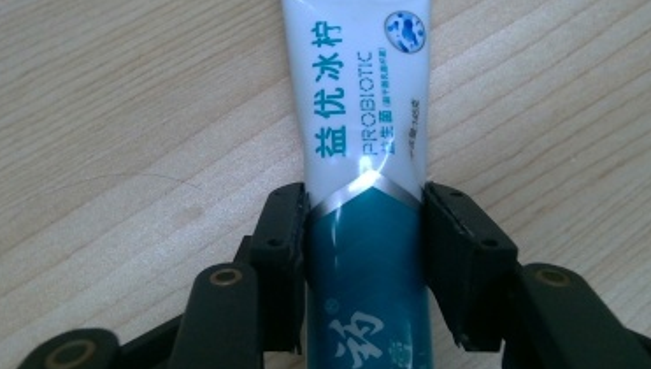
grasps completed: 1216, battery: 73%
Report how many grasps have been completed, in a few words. 1216 grasps
Which object, pixel (267, 62) or the tube at (365, 159), has more distance to the camera? Answer in a sentence. Pixel (267, 62) is further.
how far is it pixel (502, 153) to the tube at (365, 159)
No need to be exact. Tell me briefly. Somewhere around 5 cm.
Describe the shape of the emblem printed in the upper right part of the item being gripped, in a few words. Round, like a circle
Is pixel (502, 153) out past 8 cm from the camera? (yes/no) Yes
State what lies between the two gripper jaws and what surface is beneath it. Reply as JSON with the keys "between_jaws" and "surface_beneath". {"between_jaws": "tube", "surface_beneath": "wood-grain surface"}
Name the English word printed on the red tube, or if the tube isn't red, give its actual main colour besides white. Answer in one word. Teal
